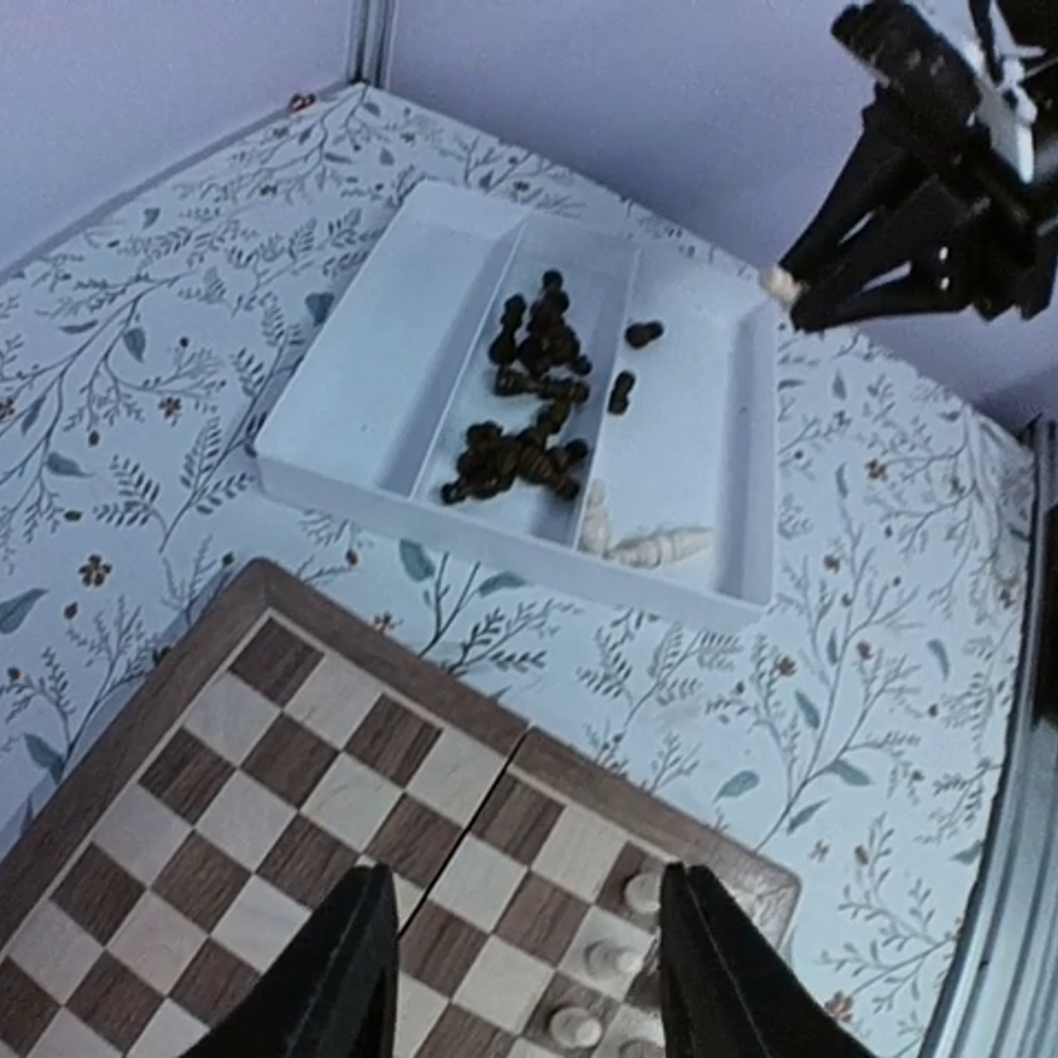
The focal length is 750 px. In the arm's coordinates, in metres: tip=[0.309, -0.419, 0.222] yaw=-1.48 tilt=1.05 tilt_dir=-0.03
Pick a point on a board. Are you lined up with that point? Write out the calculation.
Board: at (292, 750)
Where the gripper would land if lowered vertically: (423, 936)
Offset right in the picture ≈ -0.056 m
Offset up in the picture ≈ 0.069 m
Picture right, in the arm's axes = (cos(yaw), sin(yaw)) = (cos(-1.48), sin(-1.48)) = (0.091, -0.996)
Picture up, in the arm's axes = (-sin(yaw), cos(yaw)) = (0.996, 0.091)
Move = offset right * picture right + offset up * picture up = -0.056 * (0.091, -0.996) + 0.069 * (0.996, 0.091) = (0.064, 0.062) m
Target = tip + move = (0.309, -0.419) + (0.064, 0.062) = (0.373, -0.357) m
Length of the move = sqrt(0.064^2 + 0.062^2) = 0.089 m
Lined up (within 0.02 m)? 0.089 >= 0.02, so no
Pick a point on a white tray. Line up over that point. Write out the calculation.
White tray: at (360, 441)
Where the gripper would land if lowered vertically: (423, 936)
Offset right in the picture ≈ -0.048 m
Offset up in the picture ≈ 0.245 m
Picture right, in the arm's axes = (cos(yaw), sin(yaw)) = (cos(-1.48), sin(-1.48)) = (0.091, -0.996)
Picture up, in the arm's axes = (-sin(yaw), cos(yaw)) = (0.996, 0.091)
Move = offset right * picture right + offset up * picture up = -0.048 * (0.091, -0.996) + 0.245 * (0.996, 0.091) = (0.240, 0.070) m
Target = tip + move = (0.309, -0.419) + (0.240, 0.070) = (0.549, -0.349) m
Length of the move = sqrt(0.240^2 + 0.070^2) = 0.250 m
Lined up before the move (within 0.02 m)? 0.250 >= 0.02, so no
